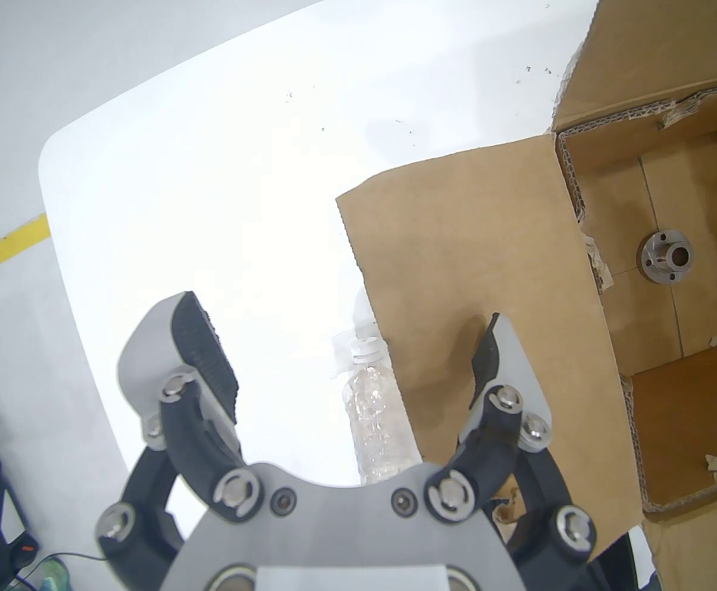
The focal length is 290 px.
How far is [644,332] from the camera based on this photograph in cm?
29.4

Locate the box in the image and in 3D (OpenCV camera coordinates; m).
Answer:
(468, 246), at (0.051, -0.023, 0.133)

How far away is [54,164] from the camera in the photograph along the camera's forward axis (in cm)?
33.9

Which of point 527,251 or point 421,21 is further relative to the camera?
point 421,21

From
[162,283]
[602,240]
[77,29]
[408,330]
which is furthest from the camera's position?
[77,29]

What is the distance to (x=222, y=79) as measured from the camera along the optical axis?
317 millimetres

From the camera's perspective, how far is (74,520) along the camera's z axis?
42.28 inches

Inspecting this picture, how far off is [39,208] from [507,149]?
1.638m

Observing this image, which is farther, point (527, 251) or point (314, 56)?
point (314, 56)

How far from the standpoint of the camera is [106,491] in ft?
3.458

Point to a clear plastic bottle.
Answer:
(377, 425)

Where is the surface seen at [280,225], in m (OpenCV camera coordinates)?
(-0.089, -0.080, 0.322)

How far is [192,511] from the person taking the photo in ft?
1.157

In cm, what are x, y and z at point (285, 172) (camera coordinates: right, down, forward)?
(-8.2, -13.8, 31.8)

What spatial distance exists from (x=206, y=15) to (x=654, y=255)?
139.2 cm

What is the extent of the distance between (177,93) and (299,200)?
203 millimetres

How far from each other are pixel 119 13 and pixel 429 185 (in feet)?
5.191

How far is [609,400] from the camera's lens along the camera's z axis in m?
0.145

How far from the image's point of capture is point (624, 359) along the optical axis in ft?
0.974
